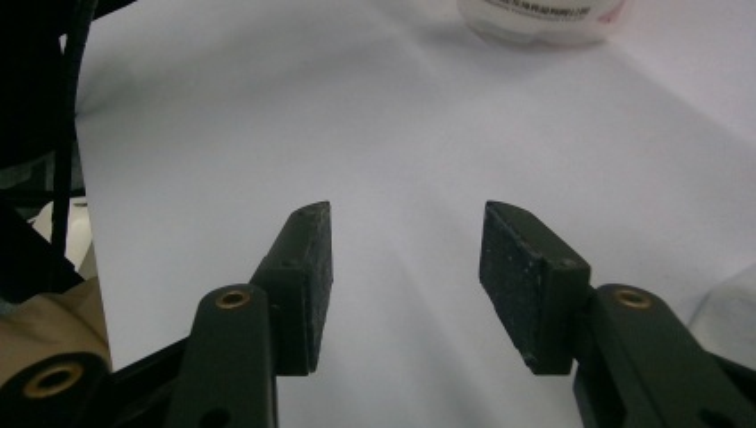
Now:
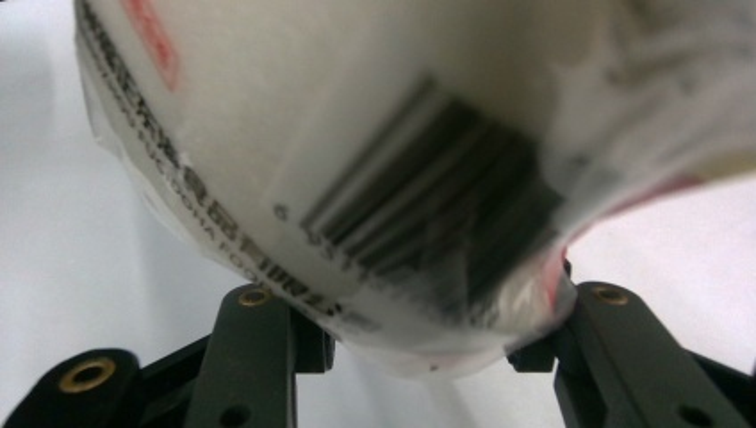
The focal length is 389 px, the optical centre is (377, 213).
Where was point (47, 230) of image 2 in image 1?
[133, 203]
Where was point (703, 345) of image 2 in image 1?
[624, 232]
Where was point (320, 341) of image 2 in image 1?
on the gripper
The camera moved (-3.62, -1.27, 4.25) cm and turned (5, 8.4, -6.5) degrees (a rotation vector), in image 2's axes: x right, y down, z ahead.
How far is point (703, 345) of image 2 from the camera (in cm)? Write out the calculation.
In image 1: (624, 232)
Lens distortion: small
Without the rotation = (624, 232) rotated by (-5, -8.4, 6.5) degrees = (547, 287)
Shift in x = 547 - 703 = -156 px
Pixels from centre = 547 - 377 = 170 px
Depth = (focal length * move right - pixels from centre * move ahead) / shift = (389 * (-3.62) - 170 * 4.25) / (-156) = (-1408.18 - 722.5) / (-156) = -2130.68 / (-156) = 13.7 cm
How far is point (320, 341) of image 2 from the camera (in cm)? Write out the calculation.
In image 1: it moves with the camera, so can't triangulate
Depth ~ 7.6 cm
